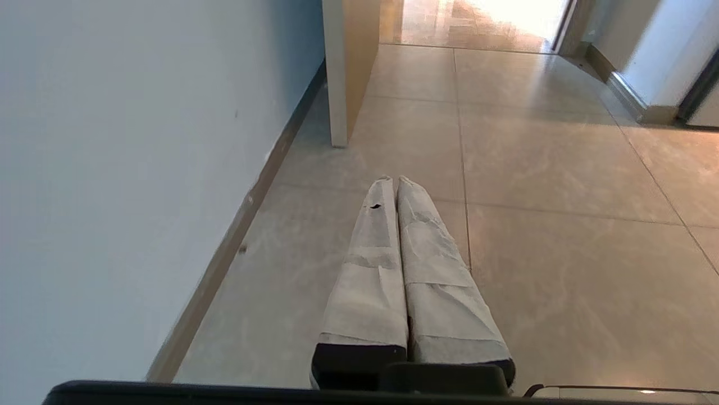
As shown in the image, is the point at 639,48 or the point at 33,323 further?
the point at 639,48

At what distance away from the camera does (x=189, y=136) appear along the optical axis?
27.90 inches

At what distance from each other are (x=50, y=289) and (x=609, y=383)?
0.955 meters

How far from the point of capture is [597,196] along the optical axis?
1.115m

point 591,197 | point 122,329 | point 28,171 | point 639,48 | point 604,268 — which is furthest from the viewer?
point 639,48

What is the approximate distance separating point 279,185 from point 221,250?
324 millimetres

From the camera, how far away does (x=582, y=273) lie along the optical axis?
35.76 inches

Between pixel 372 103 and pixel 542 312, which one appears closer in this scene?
pixel 542 312

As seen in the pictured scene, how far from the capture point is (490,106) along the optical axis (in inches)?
59.76

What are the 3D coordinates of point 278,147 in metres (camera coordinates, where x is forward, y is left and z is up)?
(1.200, 0.263, 0.201)

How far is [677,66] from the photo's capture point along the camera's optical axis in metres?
1.282

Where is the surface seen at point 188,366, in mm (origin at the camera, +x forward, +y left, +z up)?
(742, 348, -323)

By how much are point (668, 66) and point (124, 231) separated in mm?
1746

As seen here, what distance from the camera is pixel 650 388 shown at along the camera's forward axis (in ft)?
2.332

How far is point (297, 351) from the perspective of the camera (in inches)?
30.14

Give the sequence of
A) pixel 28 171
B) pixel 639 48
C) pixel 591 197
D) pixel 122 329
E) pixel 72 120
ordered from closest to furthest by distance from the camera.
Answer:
pixel 28 171
pixel 72 120
pixel 122 329
pixel 591 197
pixel 639 48

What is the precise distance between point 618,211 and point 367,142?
818 millimetres

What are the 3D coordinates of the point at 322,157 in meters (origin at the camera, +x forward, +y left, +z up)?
(1.255, 0.126, 0.176)

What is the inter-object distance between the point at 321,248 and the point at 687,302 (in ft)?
2.919

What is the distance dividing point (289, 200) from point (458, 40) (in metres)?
1.549

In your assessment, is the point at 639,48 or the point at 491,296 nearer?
the point at 491,296

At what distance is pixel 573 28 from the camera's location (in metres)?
1.820

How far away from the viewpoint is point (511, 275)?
2.961ft
